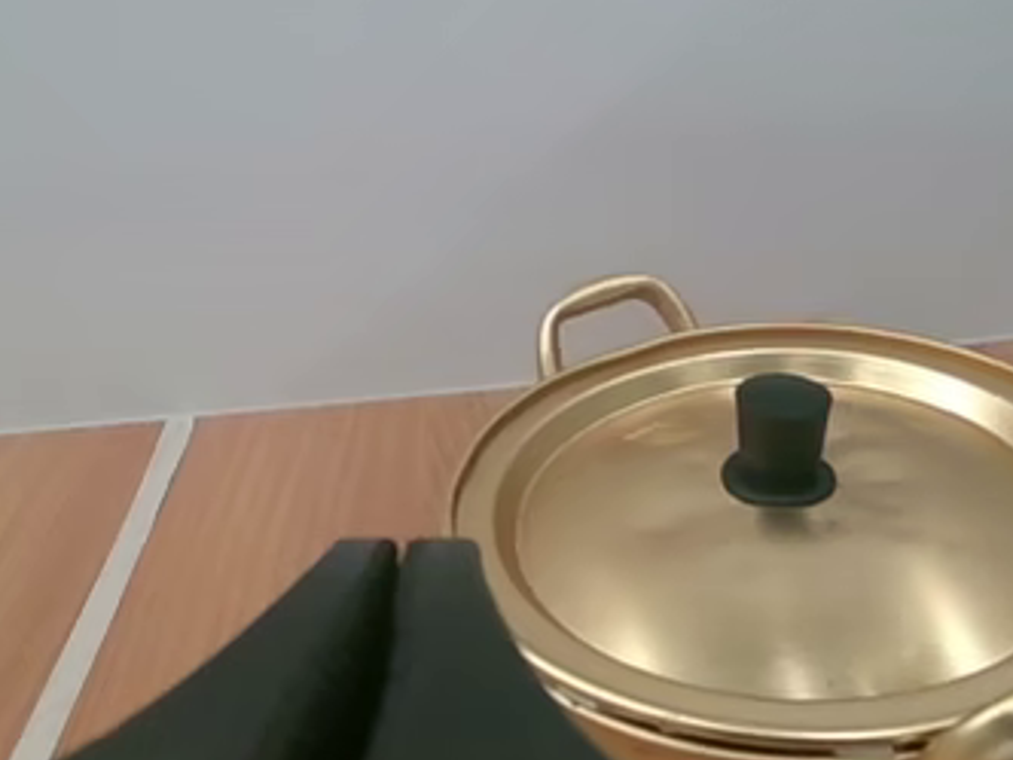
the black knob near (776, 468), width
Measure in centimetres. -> My estimate is 2.0cm.
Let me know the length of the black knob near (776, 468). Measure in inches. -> It's about 1.2in long.
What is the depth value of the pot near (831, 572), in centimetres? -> Maybe 26.2cm.
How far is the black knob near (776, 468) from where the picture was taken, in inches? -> Close to 11.1in.
